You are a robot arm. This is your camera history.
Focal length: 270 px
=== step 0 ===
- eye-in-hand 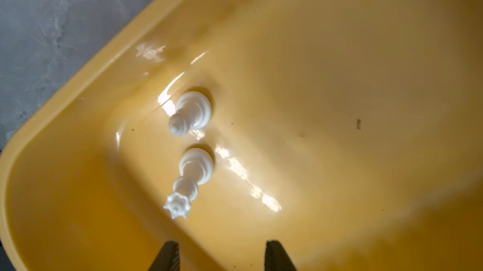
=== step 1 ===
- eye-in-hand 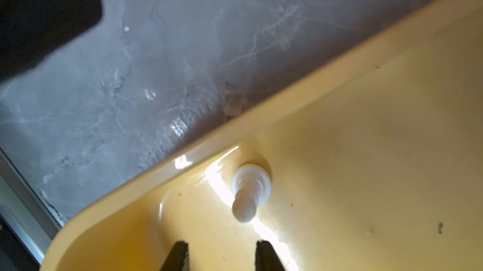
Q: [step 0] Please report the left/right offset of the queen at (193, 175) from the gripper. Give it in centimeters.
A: About 1.3 cm left, I think.
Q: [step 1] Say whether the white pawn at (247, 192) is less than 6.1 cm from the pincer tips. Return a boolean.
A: true
